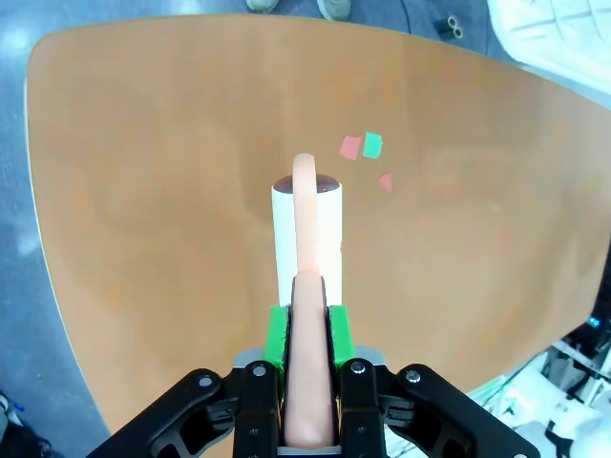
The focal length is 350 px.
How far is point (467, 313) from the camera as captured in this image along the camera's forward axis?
500 millimetres

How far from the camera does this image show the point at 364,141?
36.0 centimetres

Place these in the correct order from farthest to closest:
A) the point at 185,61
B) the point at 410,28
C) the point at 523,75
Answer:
the point at 410,28 > the point at 523,75 > the point at 185,61

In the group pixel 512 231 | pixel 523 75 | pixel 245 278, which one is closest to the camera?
pixel 245 278

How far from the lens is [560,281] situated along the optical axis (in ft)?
1.985

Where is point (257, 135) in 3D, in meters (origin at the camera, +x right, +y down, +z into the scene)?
(-0.046, -0.095, 0.321)

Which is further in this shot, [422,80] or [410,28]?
[410,28]

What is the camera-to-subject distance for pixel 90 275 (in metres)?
0.299

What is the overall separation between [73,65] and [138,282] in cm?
22.4

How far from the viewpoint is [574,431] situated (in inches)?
23.40

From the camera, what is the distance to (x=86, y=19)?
0.776m

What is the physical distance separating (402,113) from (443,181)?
0.349ft

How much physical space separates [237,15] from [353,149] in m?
0.183

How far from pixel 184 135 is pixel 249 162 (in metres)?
0.068

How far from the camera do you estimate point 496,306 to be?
52.8 cm

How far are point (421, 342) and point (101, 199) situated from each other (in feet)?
1.492

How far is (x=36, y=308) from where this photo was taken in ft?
3.120

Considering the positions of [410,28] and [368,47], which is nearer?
[368,47]

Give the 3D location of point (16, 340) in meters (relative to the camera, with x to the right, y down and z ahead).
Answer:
(-1.096, 0.402, 0.939)

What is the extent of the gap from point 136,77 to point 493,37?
5.501 ft

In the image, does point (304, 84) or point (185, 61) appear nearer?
point (185, 61)

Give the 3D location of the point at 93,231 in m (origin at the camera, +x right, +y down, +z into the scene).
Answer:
(-0.204, -0.003, 0.290)

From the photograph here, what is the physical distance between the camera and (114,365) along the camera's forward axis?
1.085ft
